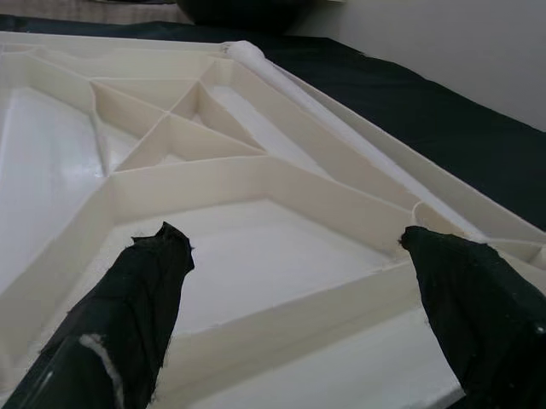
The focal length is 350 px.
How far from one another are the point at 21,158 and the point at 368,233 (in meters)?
0.227

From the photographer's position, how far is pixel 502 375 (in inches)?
2.60

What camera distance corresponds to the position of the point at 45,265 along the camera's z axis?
144mm

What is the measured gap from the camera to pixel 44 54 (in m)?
0.371

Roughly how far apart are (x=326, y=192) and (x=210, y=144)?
9.6cm

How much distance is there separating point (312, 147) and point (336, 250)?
13.4 cm

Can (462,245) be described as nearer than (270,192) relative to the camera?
Yes

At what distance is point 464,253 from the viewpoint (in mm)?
78

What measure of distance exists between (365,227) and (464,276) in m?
0.141

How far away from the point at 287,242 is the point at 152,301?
14.0cm

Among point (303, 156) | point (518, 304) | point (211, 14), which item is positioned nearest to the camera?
point (518, 304)

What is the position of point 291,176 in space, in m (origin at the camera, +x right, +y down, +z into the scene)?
(0.008, -0.019, 0.236)

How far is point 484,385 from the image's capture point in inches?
2.73

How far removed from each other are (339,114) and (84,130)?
0.220 m

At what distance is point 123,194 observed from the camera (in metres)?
0.198

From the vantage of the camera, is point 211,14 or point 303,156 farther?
point 211,14

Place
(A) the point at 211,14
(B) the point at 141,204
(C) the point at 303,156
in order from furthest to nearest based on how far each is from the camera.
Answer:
(A) the point at 211,14 > (C) the point at 303,156 > (B) the point at 141,204

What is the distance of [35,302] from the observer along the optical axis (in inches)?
5.38

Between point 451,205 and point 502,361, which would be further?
point 451,205

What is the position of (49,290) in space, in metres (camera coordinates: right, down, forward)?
(-0.096, 0.036, 0.145)

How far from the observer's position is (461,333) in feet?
0.256

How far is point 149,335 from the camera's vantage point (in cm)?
7.2

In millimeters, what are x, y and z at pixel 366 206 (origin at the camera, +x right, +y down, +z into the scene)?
(54, 1, 216)
